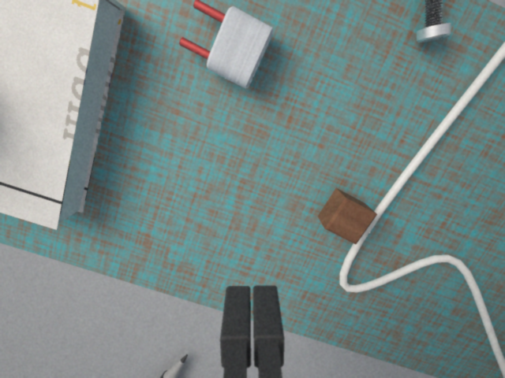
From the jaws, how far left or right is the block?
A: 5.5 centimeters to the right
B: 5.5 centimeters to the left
A
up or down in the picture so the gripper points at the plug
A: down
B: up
B
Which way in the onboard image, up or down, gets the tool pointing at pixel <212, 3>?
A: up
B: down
A
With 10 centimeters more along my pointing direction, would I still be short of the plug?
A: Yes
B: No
B
